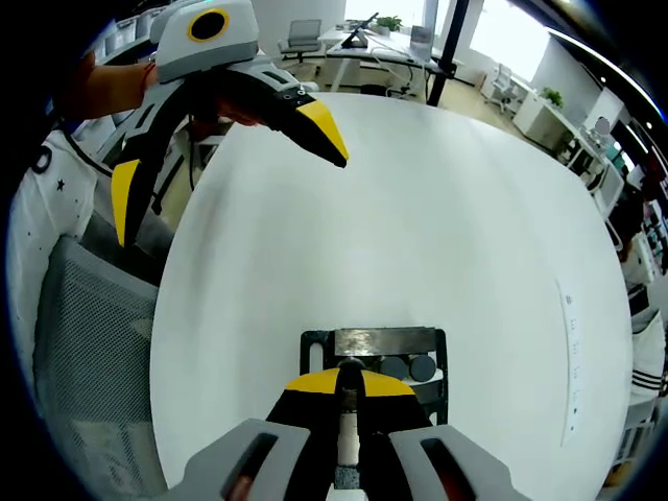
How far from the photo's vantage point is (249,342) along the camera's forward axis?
0.620 ft

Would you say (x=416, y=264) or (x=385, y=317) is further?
(x=416, y=264)

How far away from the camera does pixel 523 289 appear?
228mm

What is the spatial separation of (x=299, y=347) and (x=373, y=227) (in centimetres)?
15.2

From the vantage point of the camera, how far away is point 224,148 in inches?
11.89

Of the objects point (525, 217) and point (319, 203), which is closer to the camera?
point (319, 203)

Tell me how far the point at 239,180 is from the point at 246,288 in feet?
0.53

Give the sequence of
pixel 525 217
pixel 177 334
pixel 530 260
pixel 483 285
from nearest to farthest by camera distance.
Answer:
pixel 177 334
pixel 483 285
pixel 530 260
pixel 525 217

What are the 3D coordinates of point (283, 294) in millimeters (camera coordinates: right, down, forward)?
(-59, 30, 211)

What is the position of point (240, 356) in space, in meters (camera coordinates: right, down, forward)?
(-0.099, 0.088, 0.182)

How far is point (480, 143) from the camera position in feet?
1.19

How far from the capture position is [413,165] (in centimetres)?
30.2

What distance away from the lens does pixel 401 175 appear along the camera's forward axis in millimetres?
289

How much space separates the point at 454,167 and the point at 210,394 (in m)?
0.45

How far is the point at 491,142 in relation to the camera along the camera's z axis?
37.6 centimetres

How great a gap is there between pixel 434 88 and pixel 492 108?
3332mm

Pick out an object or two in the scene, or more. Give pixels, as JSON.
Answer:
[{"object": "small dark rubber stopper", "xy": [351, 367]}]

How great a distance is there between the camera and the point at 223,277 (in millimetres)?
213
